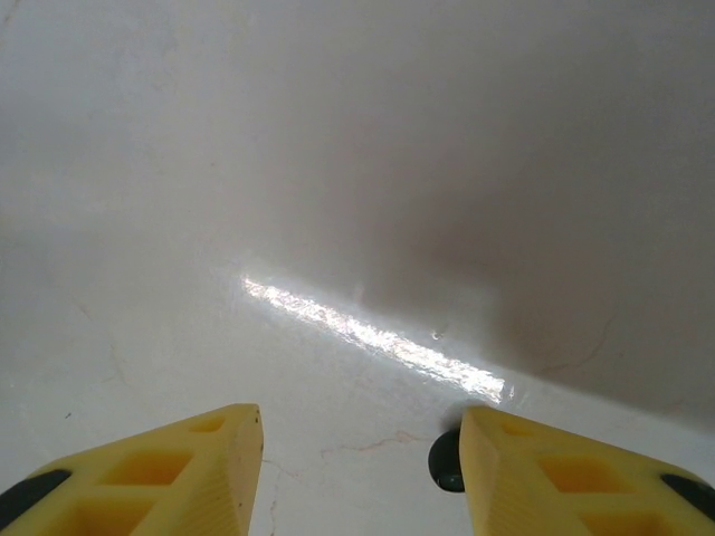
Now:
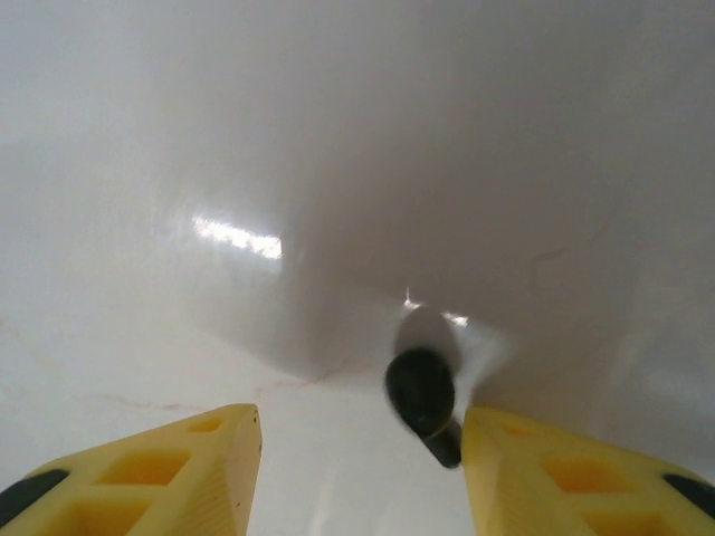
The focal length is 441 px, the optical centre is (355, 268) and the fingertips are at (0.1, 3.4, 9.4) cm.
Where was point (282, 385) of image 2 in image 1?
[341, 448]
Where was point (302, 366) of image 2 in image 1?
[360, 434]
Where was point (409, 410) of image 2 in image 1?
[444, 472]
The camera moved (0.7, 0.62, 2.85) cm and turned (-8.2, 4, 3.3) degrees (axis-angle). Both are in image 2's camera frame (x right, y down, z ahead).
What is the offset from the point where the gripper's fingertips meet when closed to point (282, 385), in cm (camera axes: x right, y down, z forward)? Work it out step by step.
In image 1: (341, 448)
Lens distortion: small
With the camera's turn undone = (341, 448) rotated by (8.2, -4, -3.3) degrees = (320, 380)
Shift in x = 320 − 282 = 38 px
Pixels from centre = 320 − 355 = -35 px
Depth = (focal length × move right − pixels from centre × move ahead) ÷ shift = (441 × 0.7 − (-35) × 2.85) ÷ 38 = (308.7 − (-99.75)) ÷ 38 = 408.45 ÷ 38 = 10.7 cm
Right of the camera = (x − centre x) × depth ÷ focal length = (282 − 355) × 10.7 ÷ 441 = -1.8 cm
Down from the camera = (y − centre y) × depth ÷ focal length = (385 − 268) × 10.7 ÷ 441 = 2.8 cm
Offset = (right, down, depth) − fingertips = (-1.8, 2.8, 10.7) − (0.1, 3.4, 9.4) = (-1.9, -0.6, 1.3) cm
Between the fingers? maybe
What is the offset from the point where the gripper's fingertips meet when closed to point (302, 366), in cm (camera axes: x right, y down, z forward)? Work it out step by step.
In image 1: (360, 434)
Lens distortion: small
With the camera's turn undone = (360, 434) rotated by (8.2, -4, -3.3) degrees = (337, 366)
Shift in x = 337 − 302 = 35 px
Pixels from centre = 337 − 355 = -18 px
Depth = (focal length × move right − pixels from centre × move ahead) ÷ shift = (441 × 0.7 − (-18) × 2.85) ÷ 35 = (308.7 − (-51.3)) ÷ 35 = 360 ÷ 35 = 10.3 cm
Right of the camera = (x − centre x) × depth ÷ focal length = (302 − 355) × 10.3 ÷ 441 = -1.2 cm
Down from the camera = (y − centre y) × depth ÷ focal length = (366 − 268) × 10.3 ÷ 441 = 2.3 cm
Offset = (right, down, depth) − fingertips = (-1.2, 2.3, 10.3) − (0.1, 3.4, 9.4) = (-1.3, -1.1, 0.9) cm
Between the fingers? maybe
